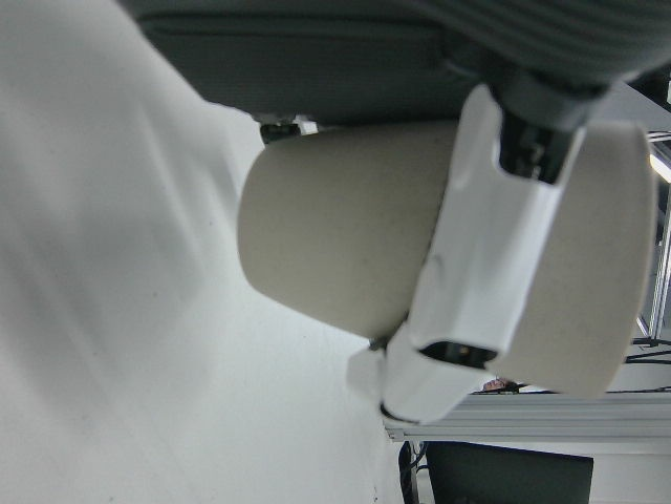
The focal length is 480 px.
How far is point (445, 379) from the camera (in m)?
0.090
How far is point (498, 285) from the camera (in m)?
0.078
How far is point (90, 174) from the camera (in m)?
0.185
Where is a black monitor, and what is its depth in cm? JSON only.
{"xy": [469, 473], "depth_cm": 103.7}
